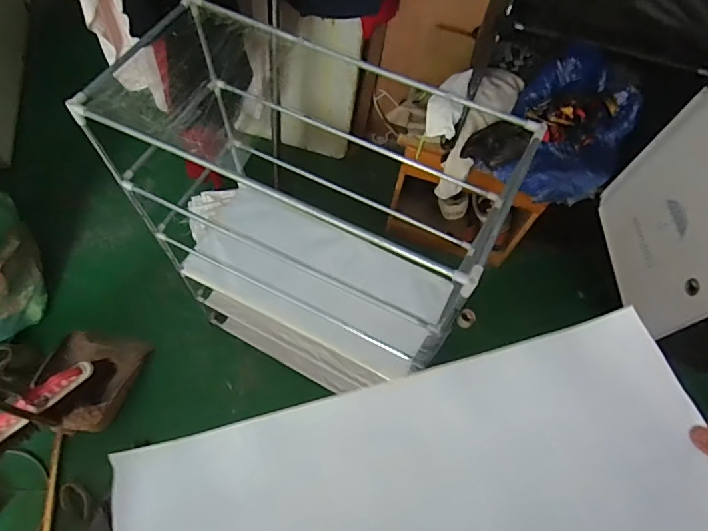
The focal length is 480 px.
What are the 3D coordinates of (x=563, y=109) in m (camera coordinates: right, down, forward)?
(0.463, -0.345, 1.071)

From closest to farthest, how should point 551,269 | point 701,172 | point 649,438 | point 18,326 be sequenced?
1. point 649,438
2. point 701,172
3. point 18,326
4. point 551,269

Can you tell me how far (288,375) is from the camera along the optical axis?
1.491 meters

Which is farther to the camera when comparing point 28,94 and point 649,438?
point 28,94

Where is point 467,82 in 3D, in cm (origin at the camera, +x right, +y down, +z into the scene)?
(25.7, -41.5, 109.3)

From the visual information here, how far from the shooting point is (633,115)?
3.608ft

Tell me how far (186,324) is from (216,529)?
1.223 metres

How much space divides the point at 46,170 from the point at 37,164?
0.159 feet

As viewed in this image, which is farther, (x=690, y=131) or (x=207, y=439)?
(x=690, y=131)

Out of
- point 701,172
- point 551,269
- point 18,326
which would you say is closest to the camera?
point 701,172

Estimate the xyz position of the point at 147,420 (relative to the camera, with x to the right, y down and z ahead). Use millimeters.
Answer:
(-617, 460, 1401)

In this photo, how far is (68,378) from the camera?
112.1 centimetres

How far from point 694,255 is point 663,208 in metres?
0.111

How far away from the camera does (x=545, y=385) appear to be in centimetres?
53.1

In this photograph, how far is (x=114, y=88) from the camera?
67.0 cm

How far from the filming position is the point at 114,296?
1533 mm

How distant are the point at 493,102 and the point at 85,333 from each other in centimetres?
133.0

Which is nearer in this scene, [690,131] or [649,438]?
[649,438]

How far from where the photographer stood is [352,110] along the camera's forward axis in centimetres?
163.5

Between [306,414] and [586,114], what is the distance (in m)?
0.936

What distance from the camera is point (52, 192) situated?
1.958m

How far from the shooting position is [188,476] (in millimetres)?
494

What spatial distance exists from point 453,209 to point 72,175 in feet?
5.621
